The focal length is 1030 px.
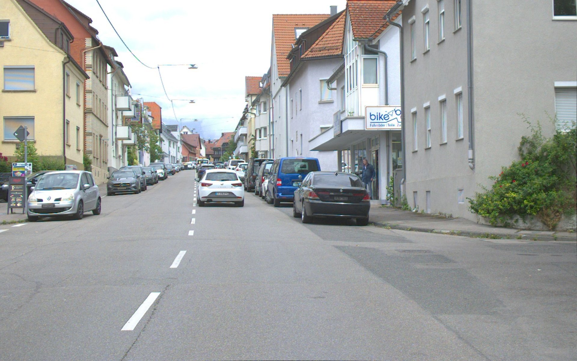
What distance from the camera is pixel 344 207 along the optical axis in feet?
92.9

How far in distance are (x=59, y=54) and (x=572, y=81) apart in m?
39.1

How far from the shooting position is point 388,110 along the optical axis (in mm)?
40531

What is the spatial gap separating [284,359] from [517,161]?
1902cm

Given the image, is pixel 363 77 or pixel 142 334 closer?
pixel 142 334

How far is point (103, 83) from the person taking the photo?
3031 inches

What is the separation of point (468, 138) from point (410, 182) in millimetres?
6902

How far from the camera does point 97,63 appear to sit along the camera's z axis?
7552 cm

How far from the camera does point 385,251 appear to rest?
62.6 ft

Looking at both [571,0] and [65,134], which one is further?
[65,134]

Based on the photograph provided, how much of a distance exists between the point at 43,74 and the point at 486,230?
131 ft

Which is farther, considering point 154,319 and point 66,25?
point 66,25

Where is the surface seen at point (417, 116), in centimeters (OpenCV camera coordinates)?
(443, -203, 3470)

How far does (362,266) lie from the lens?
16297mm

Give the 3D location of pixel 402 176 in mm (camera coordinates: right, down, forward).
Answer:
(4307, -22, 38143)

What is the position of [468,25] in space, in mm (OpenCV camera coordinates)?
(4989, -4122, 28294)

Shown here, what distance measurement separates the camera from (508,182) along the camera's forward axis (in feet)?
85.3

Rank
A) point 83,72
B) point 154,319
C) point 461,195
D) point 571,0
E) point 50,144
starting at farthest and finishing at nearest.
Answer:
point 83,72, point 50,144, point 571,0, point 461,195, point 154,319

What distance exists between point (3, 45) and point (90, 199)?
29609 millimetres

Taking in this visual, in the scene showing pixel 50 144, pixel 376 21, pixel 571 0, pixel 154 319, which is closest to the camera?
pixel 154 319

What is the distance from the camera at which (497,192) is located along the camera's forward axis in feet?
85.5

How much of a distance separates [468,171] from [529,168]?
2.56m

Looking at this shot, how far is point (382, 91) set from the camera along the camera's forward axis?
41.5m
